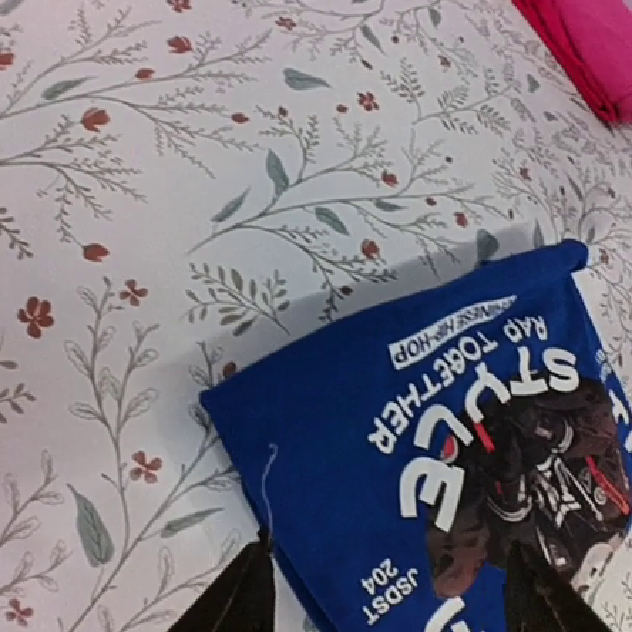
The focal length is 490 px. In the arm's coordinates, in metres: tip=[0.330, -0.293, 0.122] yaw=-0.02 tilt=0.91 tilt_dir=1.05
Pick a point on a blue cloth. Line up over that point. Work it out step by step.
Blue cloth: at (451, 423)
Spot straight below the gripper: (251, 519)
Offset right in the image ~ 0.094 m
Offset up in the image ~ 0.045 m
Image right, in the arm's axes = (cos(yaw), sin(yaw)) = (cos(-0.02), sin(-0.02)) = (1.000, -0.020)
Image up, in the arm's axes = (-sin(yaw), cos(yaw)) = (0.020, 1.000)
Move = offset right * image right + offset up * image up = 0.094 * (1.000, -0.020) + 0.045 * (0.020, 1.000) = (0.095, 0.043) m
New position = tip + move = (0.330, -0.293) + (0.095, 0.043) = (0.425, -0.250) m
Distance to move = sqrt(0.095**2 + 0.043**2) = 0.104 m
Lined up before moving (within 0.02 m)? 0.104 >= 0.02, so no
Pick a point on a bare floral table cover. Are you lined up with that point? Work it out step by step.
Bare floral table cover: at (188, 177)
Spot straight below the gripper: (251, 519)
Offset right in the image ~ -0.042 m
Offset up in the image ~ 0.158 m
Image right, in the arm's axes = (cos(yaw), sin(yaw)) = (cos(-0.02), sin(-0.02)) = (1.000, -0.020)
Image up, in the arm's axes = (-sin(yaw), cos(yaw)) = (0.020, 1.000)
Move = offset right * image right + offset up * image up = -0.042 * (1.000, -0.020) + 0.158 * (0.020, 1.000) = (-0.039, 0.159) m
New position = tip + move = (0.330, -0.293) + (-0.039, 0.159) = (0.291, -0.134) m
Distance to move = sqrt((-0.039)**2 + 0.159**2) = 0.164 m
Lined up (within 0.02 m)? 0.164 >= 0.02, so no
